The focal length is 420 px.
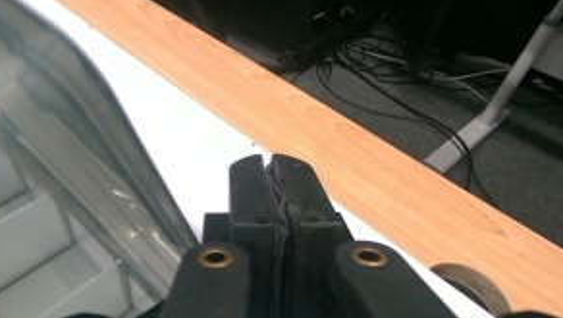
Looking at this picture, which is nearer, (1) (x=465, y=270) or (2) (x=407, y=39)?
(1) (x=465, y=270)

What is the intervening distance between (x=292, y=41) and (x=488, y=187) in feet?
2.570

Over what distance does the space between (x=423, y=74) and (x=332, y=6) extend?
446 mm

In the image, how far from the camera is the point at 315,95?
153.0cm

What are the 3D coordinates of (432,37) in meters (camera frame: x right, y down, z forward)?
(0.468, -0.381, 1.383)

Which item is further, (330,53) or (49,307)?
(330,53)

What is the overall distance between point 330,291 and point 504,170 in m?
1.486

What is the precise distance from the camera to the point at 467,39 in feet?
5.858

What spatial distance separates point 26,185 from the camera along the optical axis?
8.38 inches

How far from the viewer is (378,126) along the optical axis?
1466 mm

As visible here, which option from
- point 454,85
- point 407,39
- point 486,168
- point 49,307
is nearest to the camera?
point 49,307

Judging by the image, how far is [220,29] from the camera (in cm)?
155.9

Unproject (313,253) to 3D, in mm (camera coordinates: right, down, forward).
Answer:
(6, 18, 79)

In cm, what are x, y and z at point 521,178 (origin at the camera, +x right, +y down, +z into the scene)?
(73.3, 6.0, 138.5)

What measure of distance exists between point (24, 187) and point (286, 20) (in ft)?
4.401

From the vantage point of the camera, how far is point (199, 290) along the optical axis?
61mm

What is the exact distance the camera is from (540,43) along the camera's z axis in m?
1.297

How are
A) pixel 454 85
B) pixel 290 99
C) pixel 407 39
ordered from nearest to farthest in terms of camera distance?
pixel 290 99 → pixel 407 39 → pixel 454 85

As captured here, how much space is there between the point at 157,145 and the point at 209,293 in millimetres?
219

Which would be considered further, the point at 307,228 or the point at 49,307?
the point at 49,307

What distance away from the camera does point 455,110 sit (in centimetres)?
159.2

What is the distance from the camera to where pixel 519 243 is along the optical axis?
287 mm

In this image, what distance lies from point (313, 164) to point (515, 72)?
51.10 inches
